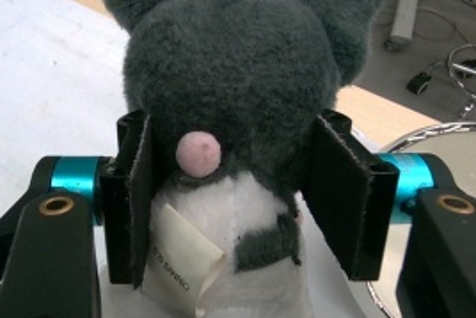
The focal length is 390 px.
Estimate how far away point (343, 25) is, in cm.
9.6
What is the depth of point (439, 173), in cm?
7.9
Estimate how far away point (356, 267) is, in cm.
7.7
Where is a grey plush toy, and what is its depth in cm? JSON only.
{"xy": [231, 89], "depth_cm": 8.3}
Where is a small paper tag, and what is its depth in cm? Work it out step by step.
Pixel: (183, 262)
Edge pixels: (150, 249), (218, 275)
Size in the image = √((218 - 150)² + (275 - 249)²) = 73 px
Physical size ≈ 1.6 cm
Depth = focal length · physical size / size in the image = 390 · 1.6 / 73 = 8.5 cm
